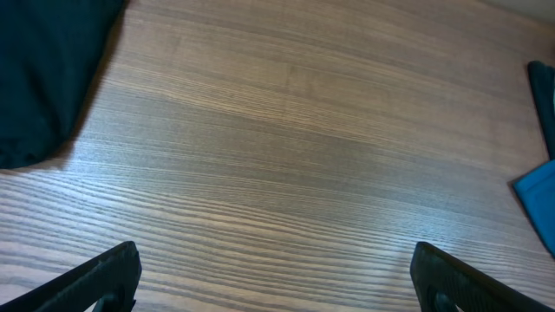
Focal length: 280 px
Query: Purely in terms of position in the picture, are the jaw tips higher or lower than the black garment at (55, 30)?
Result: lower
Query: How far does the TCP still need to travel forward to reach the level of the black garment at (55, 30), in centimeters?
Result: 28.9
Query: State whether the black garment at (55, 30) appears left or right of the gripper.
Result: left
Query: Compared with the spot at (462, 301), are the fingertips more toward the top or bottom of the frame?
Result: top
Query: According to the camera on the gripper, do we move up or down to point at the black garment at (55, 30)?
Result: up
